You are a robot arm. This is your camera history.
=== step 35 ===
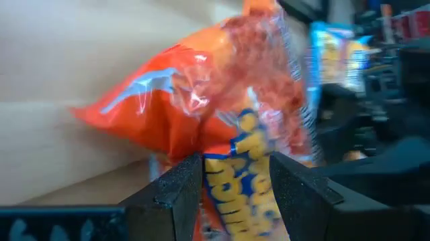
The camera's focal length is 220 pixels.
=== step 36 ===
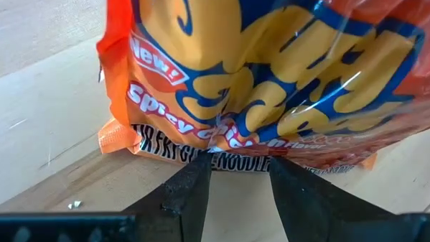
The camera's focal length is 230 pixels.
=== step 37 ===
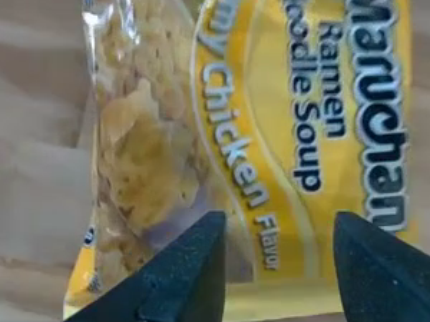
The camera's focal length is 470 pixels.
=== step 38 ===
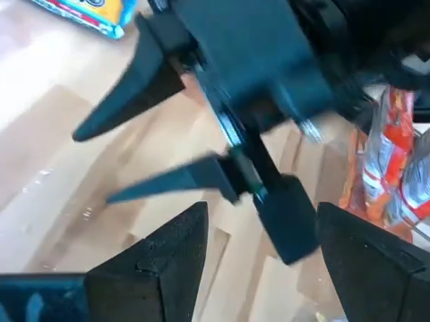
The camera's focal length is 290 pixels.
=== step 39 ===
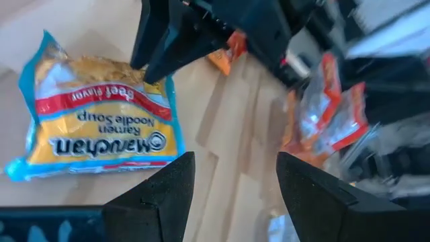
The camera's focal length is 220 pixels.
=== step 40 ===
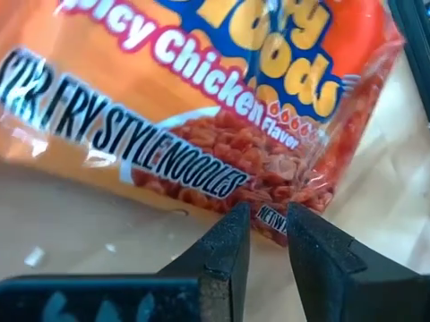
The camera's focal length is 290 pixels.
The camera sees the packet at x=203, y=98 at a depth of 3.5 in.
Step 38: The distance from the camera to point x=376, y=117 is 13.0 in.
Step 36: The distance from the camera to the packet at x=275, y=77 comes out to 2.3 in.
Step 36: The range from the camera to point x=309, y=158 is 4.0 in.
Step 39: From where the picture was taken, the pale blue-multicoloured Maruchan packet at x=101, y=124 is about 7.2 in away.
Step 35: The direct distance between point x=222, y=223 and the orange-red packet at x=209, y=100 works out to 2.5 in.
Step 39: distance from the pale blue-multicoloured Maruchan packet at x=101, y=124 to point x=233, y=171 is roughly 7.5 in
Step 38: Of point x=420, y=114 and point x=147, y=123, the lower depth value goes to point x=147, y=123.
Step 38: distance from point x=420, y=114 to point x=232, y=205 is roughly 13.1 in
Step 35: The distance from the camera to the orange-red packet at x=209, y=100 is 3.9 in.
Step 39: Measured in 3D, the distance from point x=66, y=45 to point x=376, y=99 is 23.9 in.
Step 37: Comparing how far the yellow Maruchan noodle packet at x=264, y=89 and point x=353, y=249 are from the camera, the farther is the yellow Maruchan noodle packet at x=264, y=89.
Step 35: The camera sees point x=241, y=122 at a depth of 4.1 in.
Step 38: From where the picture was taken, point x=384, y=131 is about 10.6 in away.
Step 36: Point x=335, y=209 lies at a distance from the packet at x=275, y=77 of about 1.5 in.
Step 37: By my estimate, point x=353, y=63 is 5.2 in from the camera.
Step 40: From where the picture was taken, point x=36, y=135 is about 3.0 in away.
